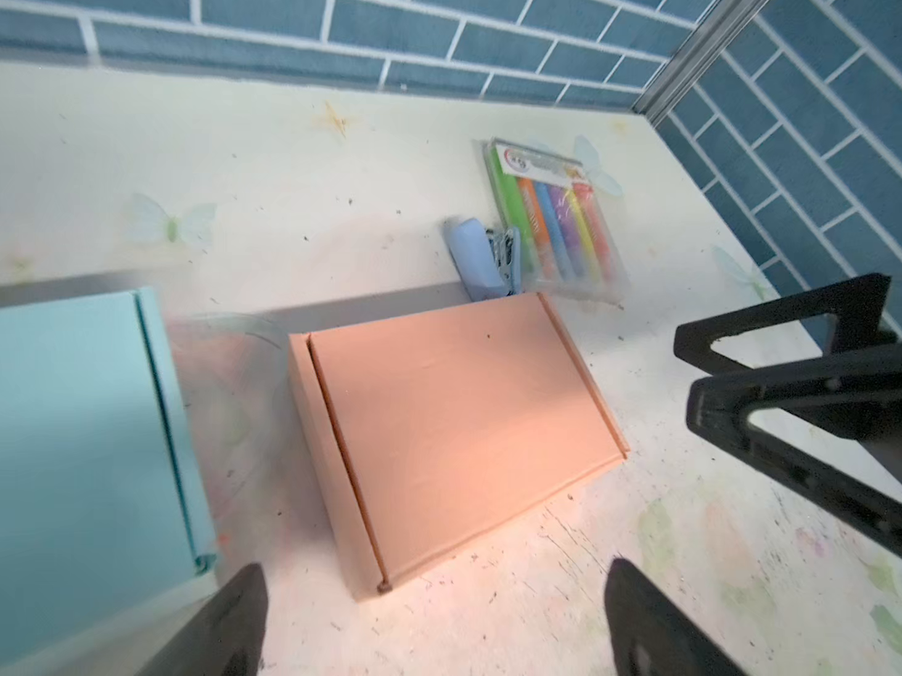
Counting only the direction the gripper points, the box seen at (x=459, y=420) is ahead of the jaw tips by 3.8 in.
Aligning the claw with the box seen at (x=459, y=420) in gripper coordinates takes 0.6 in to the right and 1.2 in down.
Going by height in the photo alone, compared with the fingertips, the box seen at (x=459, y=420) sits higher.
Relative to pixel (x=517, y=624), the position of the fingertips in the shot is higher.
